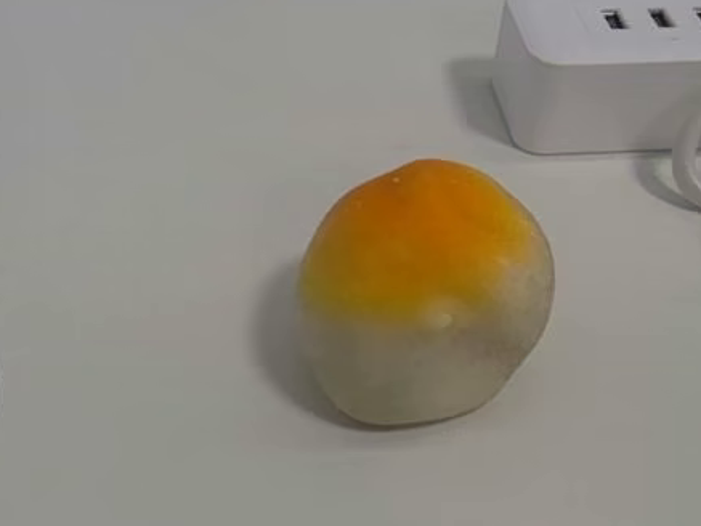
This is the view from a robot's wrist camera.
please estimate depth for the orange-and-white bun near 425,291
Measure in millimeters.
Estimated at 212 mm.
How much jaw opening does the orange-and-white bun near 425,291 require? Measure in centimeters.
About 5.5 cm, judging by the image.
